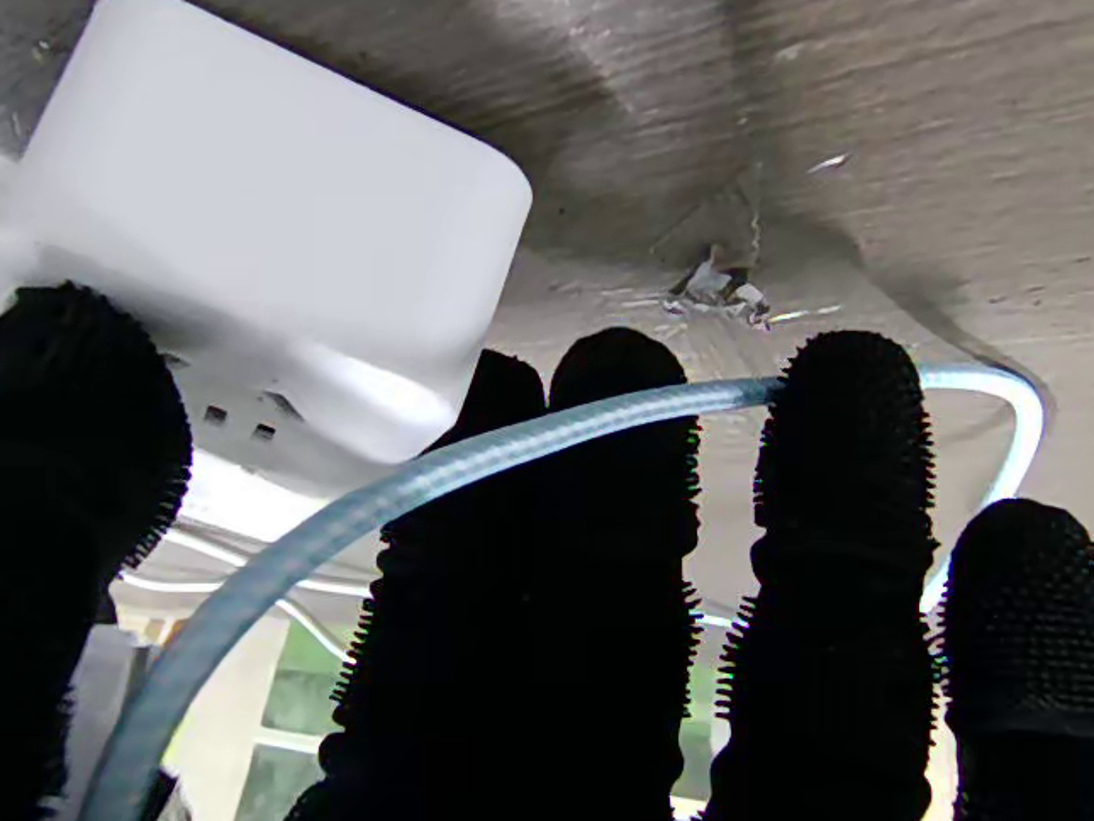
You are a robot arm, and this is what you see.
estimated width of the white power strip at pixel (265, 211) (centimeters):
4
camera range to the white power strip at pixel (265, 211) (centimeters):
9
